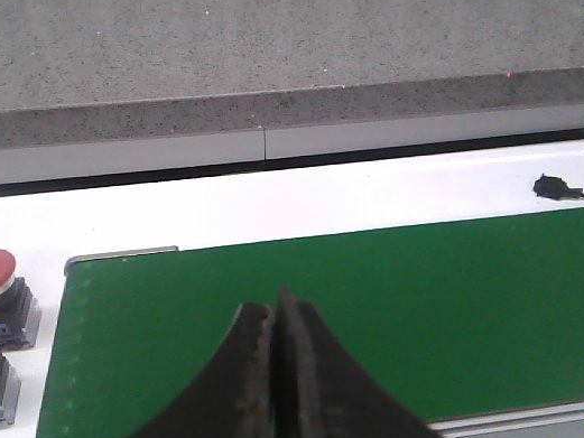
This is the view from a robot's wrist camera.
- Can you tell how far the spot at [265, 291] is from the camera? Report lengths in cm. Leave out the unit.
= 37.2
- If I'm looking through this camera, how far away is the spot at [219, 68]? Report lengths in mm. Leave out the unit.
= 539
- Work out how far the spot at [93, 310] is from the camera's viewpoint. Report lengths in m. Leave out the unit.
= 0.357
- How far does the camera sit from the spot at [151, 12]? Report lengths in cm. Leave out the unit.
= 63.2
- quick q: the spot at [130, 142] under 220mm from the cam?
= Nope
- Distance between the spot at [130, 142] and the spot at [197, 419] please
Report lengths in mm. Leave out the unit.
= 494
